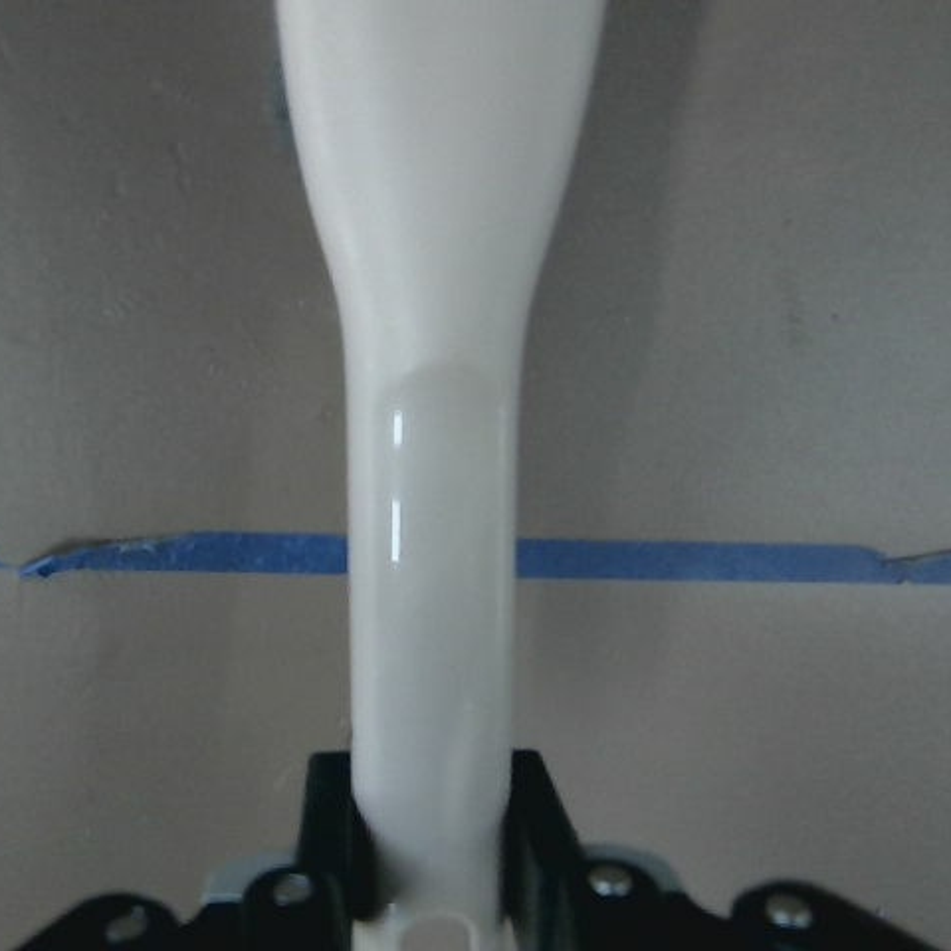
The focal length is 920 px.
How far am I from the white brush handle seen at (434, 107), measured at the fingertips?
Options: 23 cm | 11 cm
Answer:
11 cm
